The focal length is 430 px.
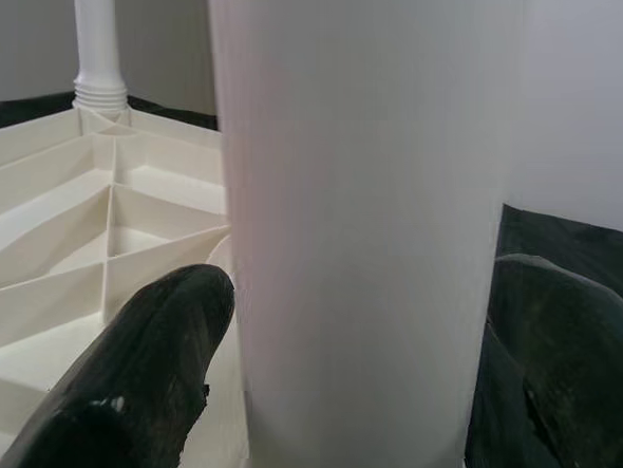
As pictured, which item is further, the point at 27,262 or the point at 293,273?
the point at 27,262

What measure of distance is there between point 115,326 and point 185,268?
2.4 cm

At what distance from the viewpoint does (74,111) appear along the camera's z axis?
436mm

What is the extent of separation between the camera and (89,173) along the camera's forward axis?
16.41 inches

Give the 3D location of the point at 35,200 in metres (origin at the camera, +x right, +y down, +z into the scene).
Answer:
(-0.233, -0.029, 0.361)

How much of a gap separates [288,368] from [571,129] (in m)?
0.51

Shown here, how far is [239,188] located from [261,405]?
36mm

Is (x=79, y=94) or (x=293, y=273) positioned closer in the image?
(x=293, y=273)

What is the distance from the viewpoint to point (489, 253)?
0.219 ft

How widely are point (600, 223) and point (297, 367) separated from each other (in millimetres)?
537

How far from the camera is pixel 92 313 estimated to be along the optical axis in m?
0.26

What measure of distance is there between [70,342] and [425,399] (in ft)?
0.76

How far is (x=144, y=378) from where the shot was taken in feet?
0.21

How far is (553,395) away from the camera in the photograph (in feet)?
0.22

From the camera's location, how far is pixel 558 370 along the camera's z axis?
68 mm

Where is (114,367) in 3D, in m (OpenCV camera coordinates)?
(-0.029, 0.019, 0.062)

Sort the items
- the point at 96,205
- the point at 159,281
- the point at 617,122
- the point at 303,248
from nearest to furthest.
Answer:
the point at 303,248 → the point at 159,281 → the point at 96,205 → the point at 617,122

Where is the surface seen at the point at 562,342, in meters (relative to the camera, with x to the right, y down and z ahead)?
(0.041, 0.018, 0.068)

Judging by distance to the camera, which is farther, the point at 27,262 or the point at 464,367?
the point at 27,262

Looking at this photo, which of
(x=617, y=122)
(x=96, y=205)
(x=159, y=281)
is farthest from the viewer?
(x=617, y=122)

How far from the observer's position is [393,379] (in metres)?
0.06

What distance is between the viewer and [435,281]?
2.37 inches
